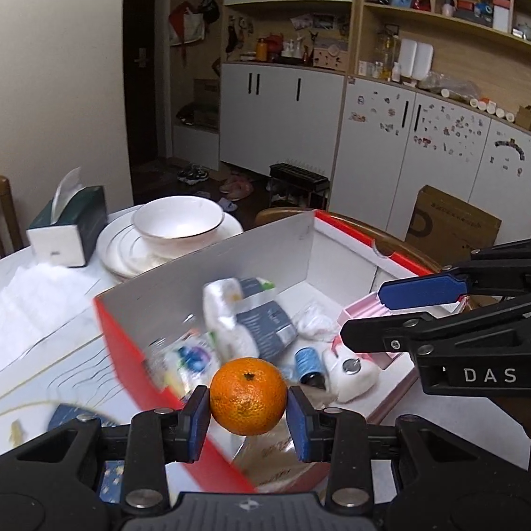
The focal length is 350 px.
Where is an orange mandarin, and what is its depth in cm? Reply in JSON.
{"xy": [248, 395], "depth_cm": 13.7}
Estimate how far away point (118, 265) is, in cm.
42.3
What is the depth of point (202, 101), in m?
2.418
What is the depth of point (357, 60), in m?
1.533
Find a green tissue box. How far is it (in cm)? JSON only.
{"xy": [68, 223], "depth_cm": 43.8}
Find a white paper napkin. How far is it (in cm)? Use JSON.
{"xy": [25, 312], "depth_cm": 40.1}
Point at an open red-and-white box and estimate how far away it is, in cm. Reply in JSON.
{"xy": [252, 251], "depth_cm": 37.9}
